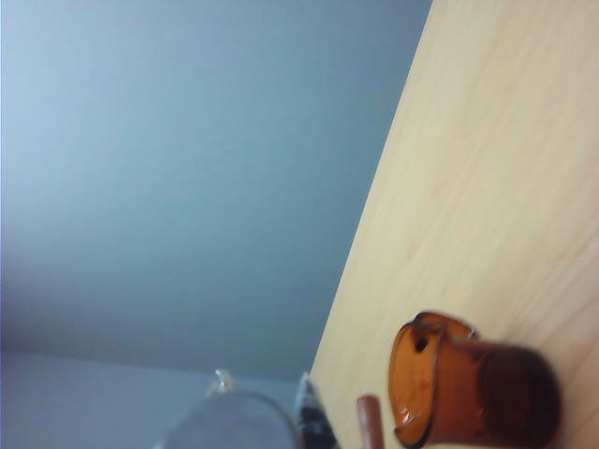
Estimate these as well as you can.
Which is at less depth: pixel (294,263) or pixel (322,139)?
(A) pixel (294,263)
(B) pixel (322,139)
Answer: (B)
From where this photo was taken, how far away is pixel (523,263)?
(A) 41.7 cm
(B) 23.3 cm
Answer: (B)
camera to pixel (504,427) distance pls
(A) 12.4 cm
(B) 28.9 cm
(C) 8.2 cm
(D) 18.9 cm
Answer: (D)
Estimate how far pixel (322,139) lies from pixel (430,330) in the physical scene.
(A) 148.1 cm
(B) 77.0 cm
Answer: (A)
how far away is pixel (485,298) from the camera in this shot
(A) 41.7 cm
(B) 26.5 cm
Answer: (B)
